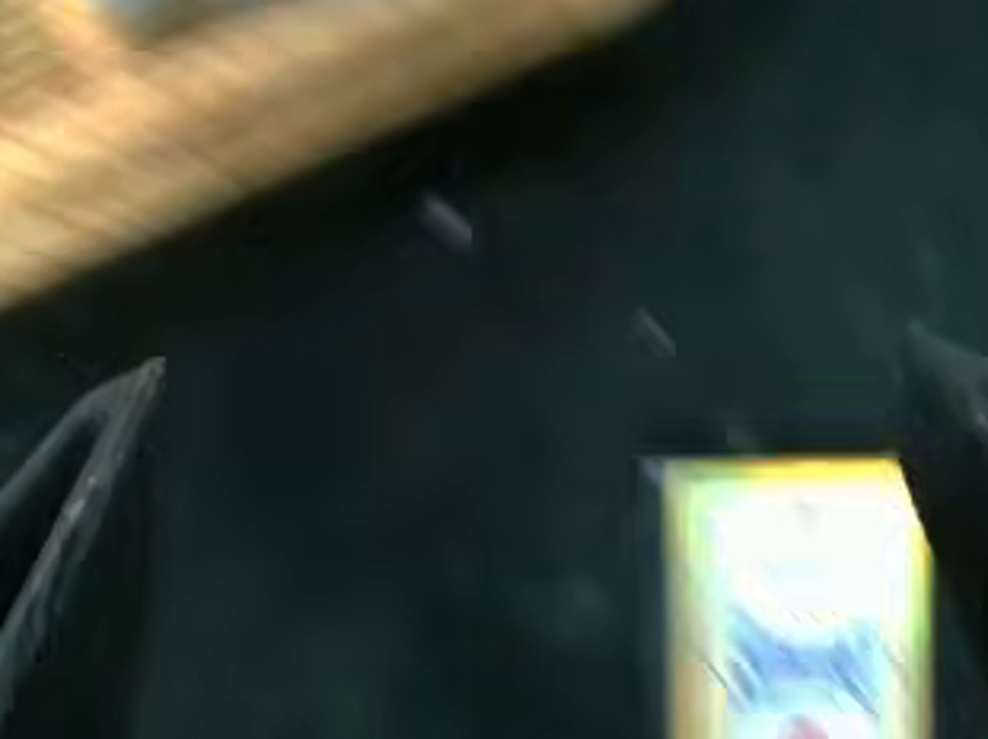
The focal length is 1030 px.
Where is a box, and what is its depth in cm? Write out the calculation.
Location: (798, 680)
Edge pixels: (663, 682), (930, 675)
Apparent size = sqrt((930 - 663)^2 + (682 - 675)^2) = 267 px
True size: about 6.5 cm
Distance from the camera = focal length * true size / apparent size = 1030 * 6.5 / 267 = 25.1 cm
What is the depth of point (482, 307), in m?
0.250
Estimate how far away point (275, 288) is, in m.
0.243
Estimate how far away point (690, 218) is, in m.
0.259
